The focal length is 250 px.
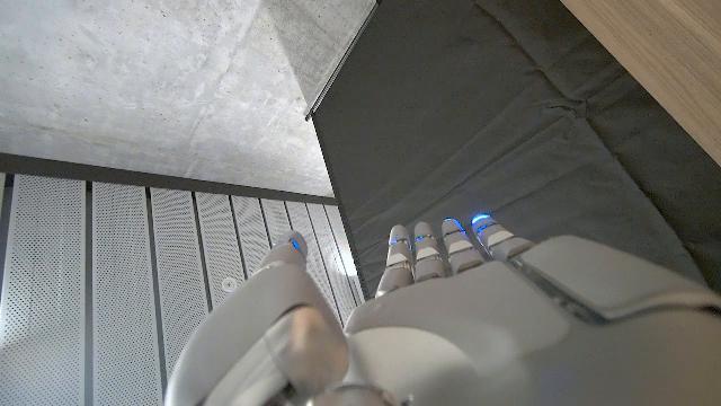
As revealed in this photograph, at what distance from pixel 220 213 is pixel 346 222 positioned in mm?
835

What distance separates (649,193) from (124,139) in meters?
1.66

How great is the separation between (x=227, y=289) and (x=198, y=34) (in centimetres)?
102.4

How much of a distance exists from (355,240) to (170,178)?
1.06 metres

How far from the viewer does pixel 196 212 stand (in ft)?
4.38

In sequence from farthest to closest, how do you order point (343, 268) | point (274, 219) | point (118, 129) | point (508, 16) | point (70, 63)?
1. point (343, 268)
2. point (274, 219)
3. point (118, 129)
4. point (70, 63)
5. point (508, 16)

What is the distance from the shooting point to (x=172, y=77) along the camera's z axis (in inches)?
36.14

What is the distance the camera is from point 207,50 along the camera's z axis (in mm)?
888

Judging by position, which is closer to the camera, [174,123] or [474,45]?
[474,45]

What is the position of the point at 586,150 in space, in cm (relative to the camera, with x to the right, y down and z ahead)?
(47.9, -12.7, 53.3)

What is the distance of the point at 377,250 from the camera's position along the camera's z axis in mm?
924

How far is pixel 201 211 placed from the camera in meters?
1.35

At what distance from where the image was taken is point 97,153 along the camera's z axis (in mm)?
1051

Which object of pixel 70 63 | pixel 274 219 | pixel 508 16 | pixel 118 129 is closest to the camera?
pixel 508 16

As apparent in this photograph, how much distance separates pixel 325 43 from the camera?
3.406ft

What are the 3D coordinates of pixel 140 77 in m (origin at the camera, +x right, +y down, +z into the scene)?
(-0.778, -0.445, 0.877)

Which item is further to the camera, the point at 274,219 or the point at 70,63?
the point at 274,219

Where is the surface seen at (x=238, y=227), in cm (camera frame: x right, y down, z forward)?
(-73.0, 6.5, 147.5)

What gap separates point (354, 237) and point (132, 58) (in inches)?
36.86

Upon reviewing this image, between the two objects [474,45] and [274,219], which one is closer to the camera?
[474,45]

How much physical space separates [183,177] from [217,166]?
0.18 m

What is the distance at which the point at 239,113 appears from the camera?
45.57 inches

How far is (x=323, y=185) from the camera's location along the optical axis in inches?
78.80
